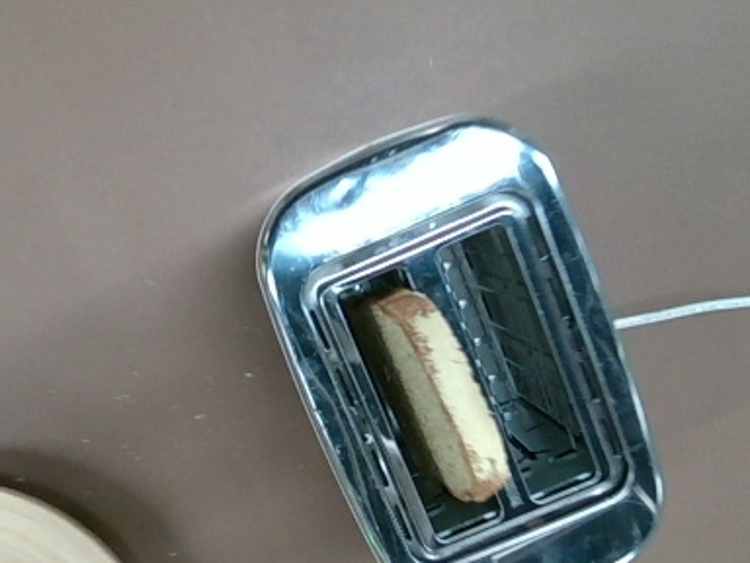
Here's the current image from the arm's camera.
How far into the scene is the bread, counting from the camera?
Depth: 0.362 m.
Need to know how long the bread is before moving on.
Roughly 0.110 m.
